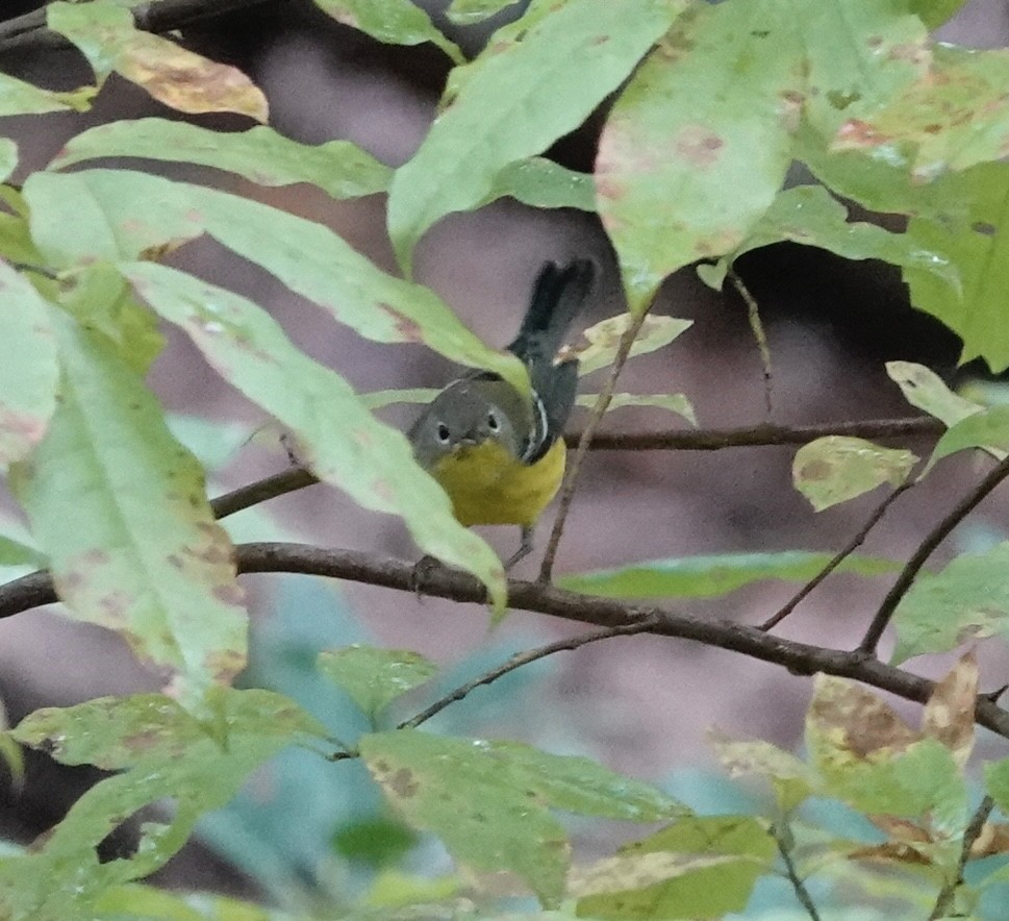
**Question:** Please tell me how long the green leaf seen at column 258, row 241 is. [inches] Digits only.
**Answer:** 6.3

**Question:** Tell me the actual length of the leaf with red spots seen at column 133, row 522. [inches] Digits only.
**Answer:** 4.7

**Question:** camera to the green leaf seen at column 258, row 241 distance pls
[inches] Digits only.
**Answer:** 21.8

